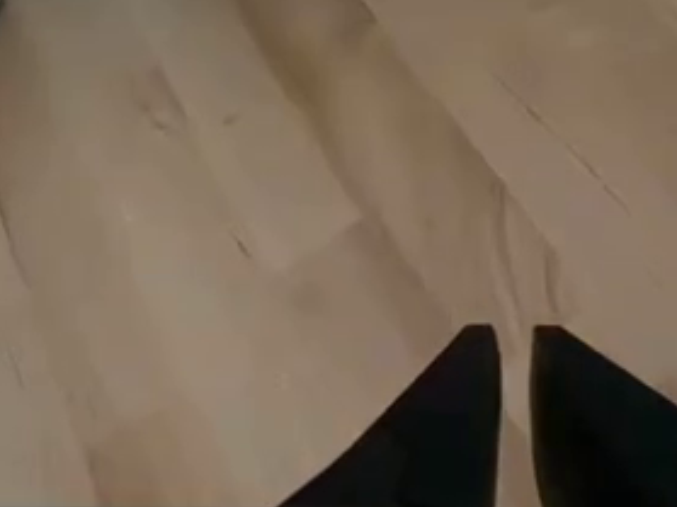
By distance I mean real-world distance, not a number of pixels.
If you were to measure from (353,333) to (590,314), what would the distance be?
0.285ft

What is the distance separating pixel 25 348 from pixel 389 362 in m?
0.152

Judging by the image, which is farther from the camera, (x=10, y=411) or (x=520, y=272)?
(x=10, y=411)

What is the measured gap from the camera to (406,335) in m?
0.286

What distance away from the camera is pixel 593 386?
0.267 ft

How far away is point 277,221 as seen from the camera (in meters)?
0.321

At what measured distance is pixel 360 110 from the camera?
12.96 inches

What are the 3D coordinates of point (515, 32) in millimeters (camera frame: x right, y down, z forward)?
(74, -92, 319)

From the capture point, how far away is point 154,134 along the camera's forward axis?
35.8 centimetres

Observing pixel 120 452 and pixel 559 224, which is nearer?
pixel 559 224

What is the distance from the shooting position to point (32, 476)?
1.029ft

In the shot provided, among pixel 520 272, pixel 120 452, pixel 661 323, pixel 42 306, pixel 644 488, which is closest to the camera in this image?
pixel 644 488

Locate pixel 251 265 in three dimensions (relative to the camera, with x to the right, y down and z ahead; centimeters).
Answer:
(-3.3, 0.5, 31.8)

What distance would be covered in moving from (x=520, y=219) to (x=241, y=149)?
0.406 feet

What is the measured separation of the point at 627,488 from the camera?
6.5 centimetres

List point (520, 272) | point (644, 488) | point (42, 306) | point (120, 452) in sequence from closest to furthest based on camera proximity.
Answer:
point (644, 488) < point (520, 272) < point (120, 452) < point (42, 306)

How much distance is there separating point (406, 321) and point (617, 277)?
7.8 centimetres

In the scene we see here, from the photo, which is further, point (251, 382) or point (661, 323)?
point (251, 382)

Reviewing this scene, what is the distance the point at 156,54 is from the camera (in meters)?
0.376

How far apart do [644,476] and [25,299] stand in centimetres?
32.2

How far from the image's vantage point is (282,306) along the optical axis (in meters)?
0.307

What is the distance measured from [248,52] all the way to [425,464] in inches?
12.43

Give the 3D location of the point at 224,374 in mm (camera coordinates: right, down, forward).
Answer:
(-41, 45, 304)
